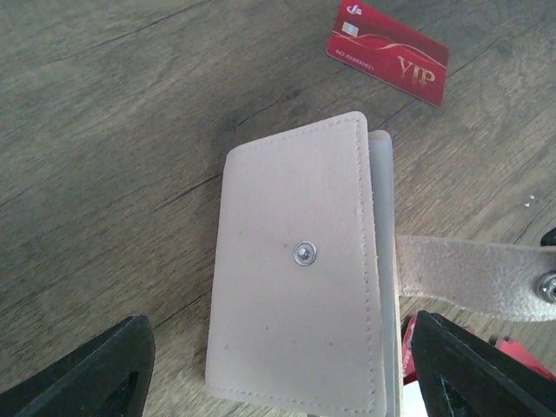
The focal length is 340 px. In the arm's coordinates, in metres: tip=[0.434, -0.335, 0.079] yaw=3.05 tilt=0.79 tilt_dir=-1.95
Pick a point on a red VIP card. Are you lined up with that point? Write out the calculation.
Red VIP card: at (369, 41)
Where the gripper would land if lowered vertically: (260, 332)
Gap right in the image ≈ 0.078 m
Gap up in the image ≈ 0.180 m
Image right, in the arm's axes = (cos(yaw), sin(yaw)) = (cos(3.05), sin(3.05)) = (-0.996, 0.091)
Image up, in the arm's axes = (-sin(yaw), cos(yaw)) = (-0.091, -0.996)
Move = gap right × image right + gap up × image up = 0.078 × (-0.996, 0.091) + 0.180 × (-0.091, -0.996) = (-0.094, -0.172) m
Goal = tip + move = (0.434, -0.335) + (-0.094, -0.172) = (0.340, -0.507) m
Distance to move = √((-0.094)² + (-0.172)²) = 0.196 m
Lined up (within 0.02 m)? 0.196 ≥ 0.02, so no
